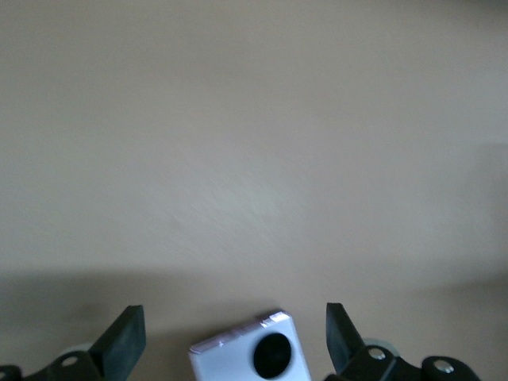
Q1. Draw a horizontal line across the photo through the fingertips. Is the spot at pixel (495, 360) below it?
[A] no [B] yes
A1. [B] yes

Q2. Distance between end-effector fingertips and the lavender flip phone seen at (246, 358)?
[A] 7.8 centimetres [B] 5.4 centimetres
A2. [A] 7.8 centimetres

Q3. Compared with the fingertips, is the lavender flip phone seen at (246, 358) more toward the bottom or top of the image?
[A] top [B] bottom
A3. [B] bottom

